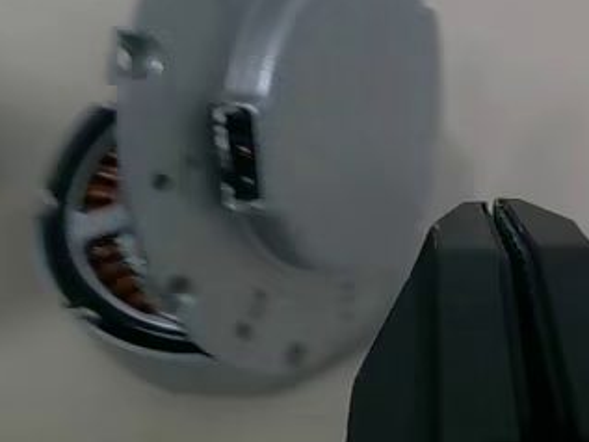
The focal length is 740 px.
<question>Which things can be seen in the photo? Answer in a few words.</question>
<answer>Grey motor parts, black gripper, pale surface</answer>
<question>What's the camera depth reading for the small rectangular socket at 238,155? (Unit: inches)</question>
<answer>approximately 4.8 inches</answer>
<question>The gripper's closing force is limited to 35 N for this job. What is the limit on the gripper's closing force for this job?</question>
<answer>The closing force is limited to 35 N.</answer>
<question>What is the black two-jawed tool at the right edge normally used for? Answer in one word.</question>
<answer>Gripping</answer>
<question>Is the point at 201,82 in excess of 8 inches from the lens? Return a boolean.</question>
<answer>false</answer>
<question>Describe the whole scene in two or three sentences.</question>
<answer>A grey, rounded metal housing sits on a pale surface, partly covering a ring-shaped part with copper windings. The dark jaws of a gripper reach in from the lower right. The picture is somewhat blurry.</answer>
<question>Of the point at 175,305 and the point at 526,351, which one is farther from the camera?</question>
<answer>the point at 175,305</answer>
